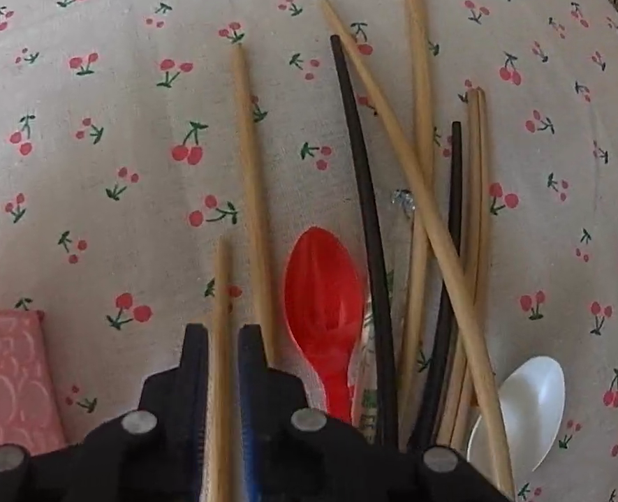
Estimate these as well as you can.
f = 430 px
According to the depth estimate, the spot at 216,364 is 14.1 centimetres from the camera.
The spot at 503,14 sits 18.1 centimetres from the camera.
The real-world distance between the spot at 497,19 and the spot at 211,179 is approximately 16.3 centimetres.
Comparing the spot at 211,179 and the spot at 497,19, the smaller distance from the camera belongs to the spot at 211,179.
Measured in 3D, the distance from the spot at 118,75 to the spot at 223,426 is 14.3 centimetres.
